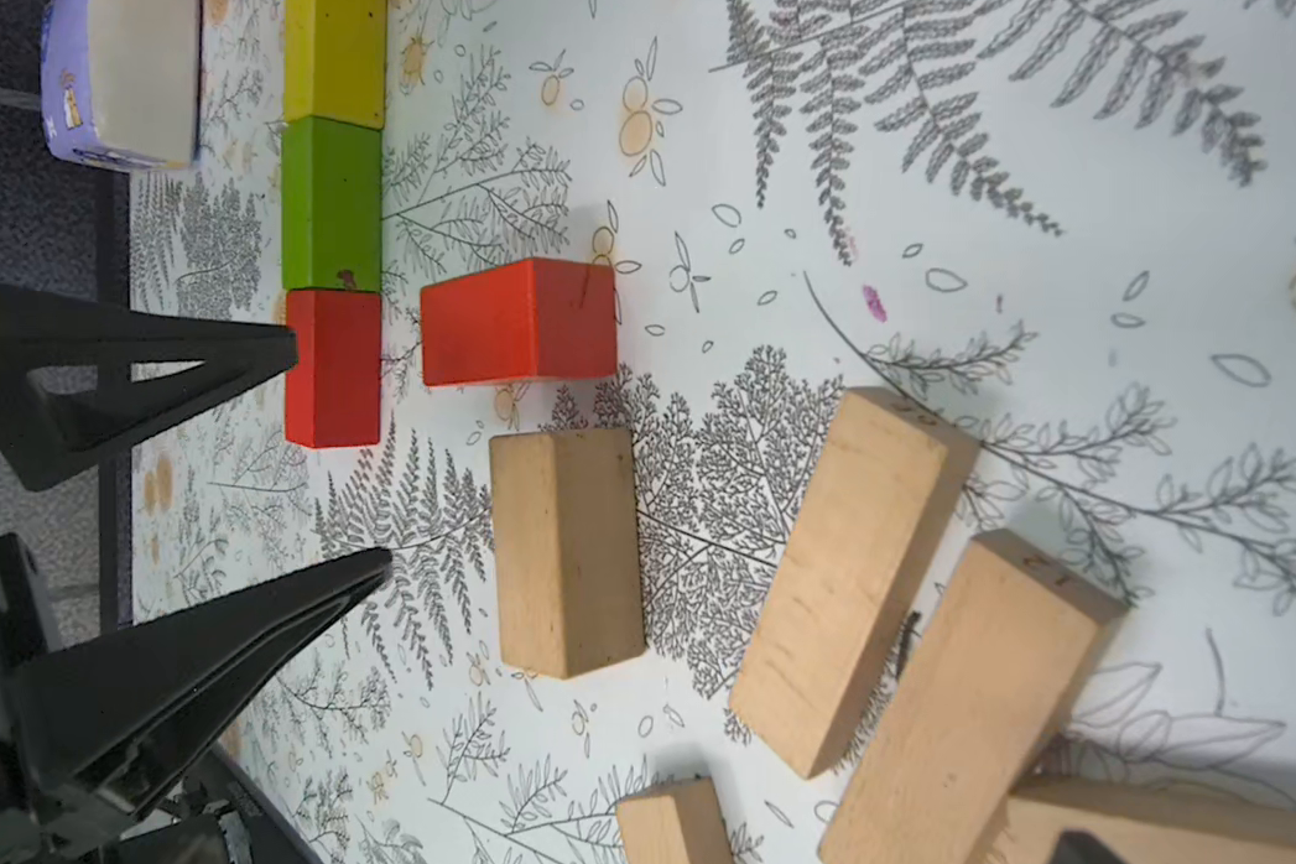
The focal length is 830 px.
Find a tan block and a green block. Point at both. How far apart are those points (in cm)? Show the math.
Tan block: pixel (898, 458), depth ≈ 15.8 cm
Green block: pixel (328, 149), depth ≈ 32.0 cm
Offset in the image plane ≈ 19.4 cm
Depth offset = 32.0 - 15.8 = 16.2 cm
Distance = sqrt(offset in the image plane^2 + depth offset^2) = sqrt(19.4^2 + 16.2^2) = 25.3 cm
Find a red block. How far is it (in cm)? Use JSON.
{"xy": [518, 319], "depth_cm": 22.1}
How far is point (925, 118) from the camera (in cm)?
16.8
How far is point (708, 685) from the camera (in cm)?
21.4
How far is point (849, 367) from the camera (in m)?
0.182
